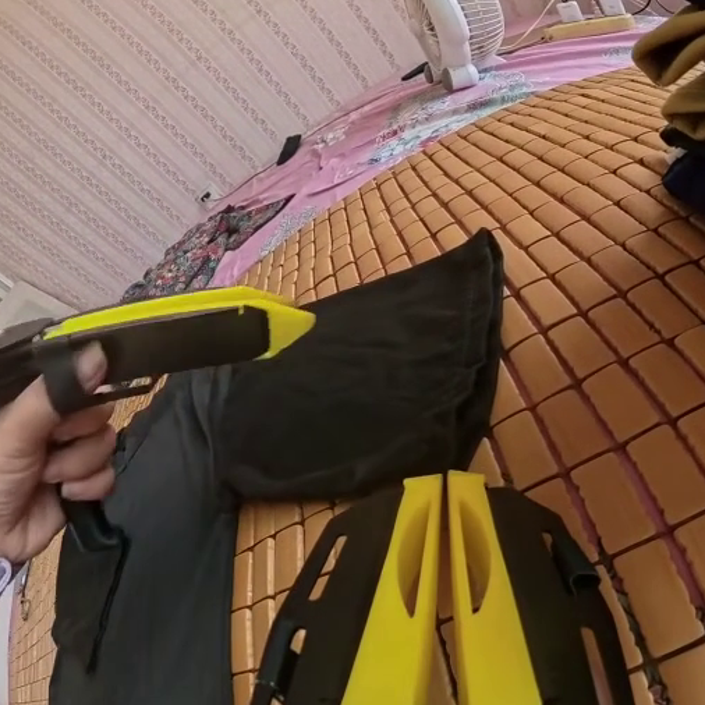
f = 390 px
point (198, 527) depth - 25.7 cm
distance from camera to point (473, 379) - 17.6 cm
range point (473, 379) to point (663, 276) - 10.8 cm
point (328, 452) vs point (238, 179) nearer - point (328, 452)
line length point (328, 452) to point (198, 527) - 12.9 cm
point (560, 396) depth (from camera) - 14.5 cm
point (663, 276) range from camera - 15.1 cm
